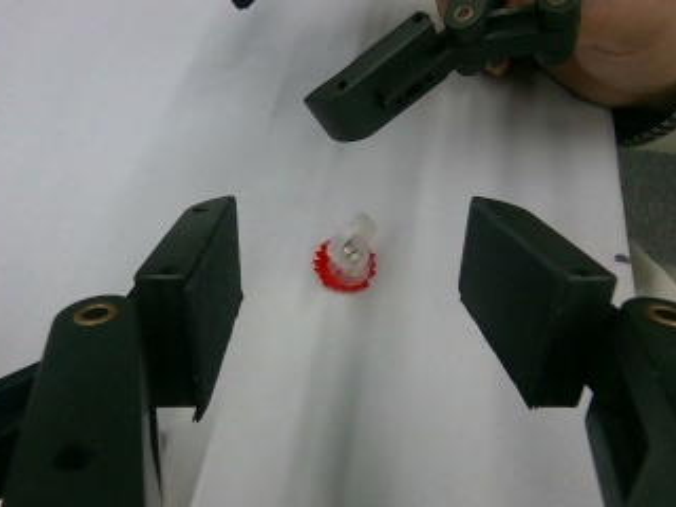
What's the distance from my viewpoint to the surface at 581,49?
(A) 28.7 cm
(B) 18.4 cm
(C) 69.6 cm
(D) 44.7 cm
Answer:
B
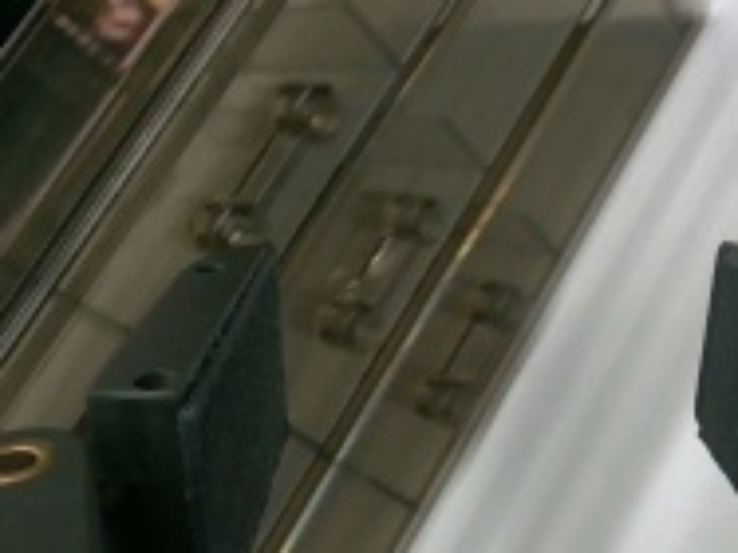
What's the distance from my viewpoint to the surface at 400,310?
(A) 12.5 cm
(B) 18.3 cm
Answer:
B
